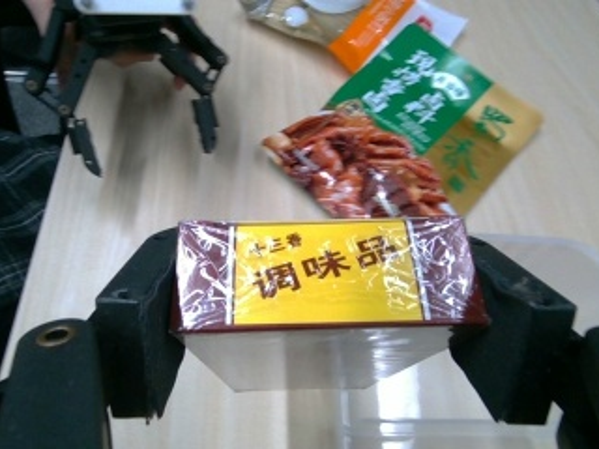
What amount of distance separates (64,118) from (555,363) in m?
0.29

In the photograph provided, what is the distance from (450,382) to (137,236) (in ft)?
0.79

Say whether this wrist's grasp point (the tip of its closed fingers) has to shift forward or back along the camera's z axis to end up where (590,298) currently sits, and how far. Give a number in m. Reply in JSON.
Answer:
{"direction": "forward", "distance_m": 0.118}

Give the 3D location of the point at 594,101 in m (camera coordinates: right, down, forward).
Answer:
(0.313, -0.131, 0.452)

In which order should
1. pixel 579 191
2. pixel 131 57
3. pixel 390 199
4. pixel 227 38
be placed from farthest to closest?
pixel 227 38, pixel 579 191, pixel 390 199, pixel 131 57

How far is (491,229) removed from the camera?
0.34 metres

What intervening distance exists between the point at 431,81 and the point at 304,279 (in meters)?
0.38

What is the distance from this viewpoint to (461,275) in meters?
0.08

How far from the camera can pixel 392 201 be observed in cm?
32.9

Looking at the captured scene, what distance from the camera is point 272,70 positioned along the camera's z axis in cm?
40.0

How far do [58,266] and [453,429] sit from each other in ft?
0.93

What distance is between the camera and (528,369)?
7.3 centimetres

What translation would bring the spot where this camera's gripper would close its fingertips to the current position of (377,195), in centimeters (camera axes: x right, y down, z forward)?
(6.0, -3.0, 21.6)

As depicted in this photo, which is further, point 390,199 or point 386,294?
point 390,199

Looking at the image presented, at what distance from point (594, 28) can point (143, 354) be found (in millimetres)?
653

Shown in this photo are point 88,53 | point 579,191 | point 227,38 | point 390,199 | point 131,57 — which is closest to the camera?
point 88,53

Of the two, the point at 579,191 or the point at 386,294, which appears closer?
the point at 386,294

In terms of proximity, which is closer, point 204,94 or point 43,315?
point 43,315

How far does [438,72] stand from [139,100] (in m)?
0.29

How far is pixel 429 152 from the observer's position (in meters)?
0.36

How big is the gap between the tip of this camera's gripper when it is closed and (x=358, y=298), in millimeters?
38

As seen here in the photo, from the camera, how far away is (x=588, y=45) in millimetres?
503

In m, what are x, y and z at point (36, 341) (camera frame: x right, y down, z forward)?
(-0.042, 0.019, 0.062)

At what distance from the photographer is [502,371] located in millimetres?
77

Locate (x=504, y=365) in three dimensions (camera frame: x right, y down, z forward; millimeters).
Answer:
(37, 26, 76)

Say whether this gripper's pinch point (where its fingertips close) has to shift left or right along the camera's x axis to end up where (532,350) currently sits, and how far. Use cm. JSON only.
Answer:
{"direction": "right", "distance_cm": 3.8}

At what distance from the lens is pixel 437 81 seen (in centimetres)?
40.5
